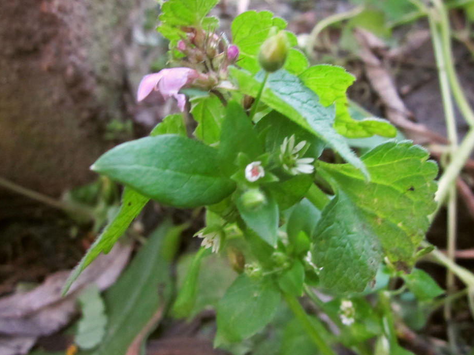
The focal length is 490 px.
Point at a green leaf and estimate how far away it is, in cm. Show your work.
Location: (169, 171)
Edge pixels: (98, 158), (234, 184)
Span in the image = √((234 − 98)² + (184 − 158)²) = 138 px
True span ≈ 2.6 cm
Distance = focal length × true span / span in the image = 490 × 2.6 / 138 = 9.2 cm
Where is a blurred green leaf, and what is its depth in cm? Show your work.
Location: (345, 247)
Edge pixels: (340, 192), (349, 292)
Span in the image = √((349 − 340)² + (292 − 192)²) = 100 px
True span ≈ 2.1 cm
Distance = focal length × true span / span in the image = 490 × 2.1 / 100 = 10.3 cm
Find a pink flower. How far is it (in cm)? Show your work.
Location: (167, 84)
Edge pixels: (137, 90), (198, 76)
Span in the image = √((198 − 137)² + (90 − 76)²) = 63 px
True span ≈ 1.3 cm
Distance = focal length × true span / span in the image = 490 × 1.3 / 63 = 10.1 cm
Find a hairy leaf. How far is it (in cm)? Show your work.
Location: (299, 108)
Edge pixels: (236, 69), (366, 172)
Span in the image = √((366 − 236)² + (172 − 69)²) = 166 px
True span ≈ 3.2 cm
Distance = focal length × true span / span in the image = 490 × 3.2 / 166 = 9.4 cm
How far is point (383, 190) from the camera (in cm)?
11.1
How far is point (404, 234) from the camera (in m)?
0.110
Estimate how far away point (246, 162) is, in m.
0.096
